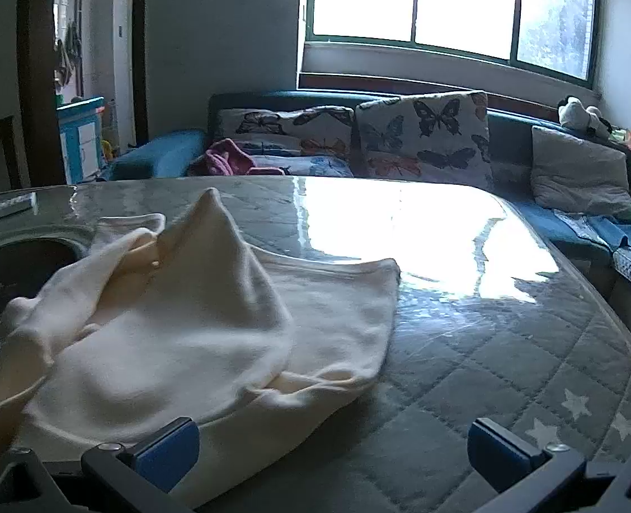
Along the camera's viewing axis, the spot at pixel (621,359) is 0.25 m out.
For the spot at pixel (245,335) versus the spot at pixel (47,178), closer to the camera is the spot at pixel (245,335).
The distance of the spot at pixel (552,291) from the spot at pixel (245,335) is about 0.27 m.
In the depth comparison of the spot at pixel (552,291) and the spot at pixel (332,75), the closer one is the spot at pixel (552,291).
The camera sees the spot at pixel (51,24) at a depth of 1.88 m.
The estimated depth of the spot at pixel (518,106) from the camera is 2.18 m.
Taking depth into account, the spot at pixel (47,178) and the spot at pixel (332,75) are 1.82 m apart.
The 3D distance between the spot at pixel (51,24) and the spot at pixel (518,106) comes to 2.88 m.
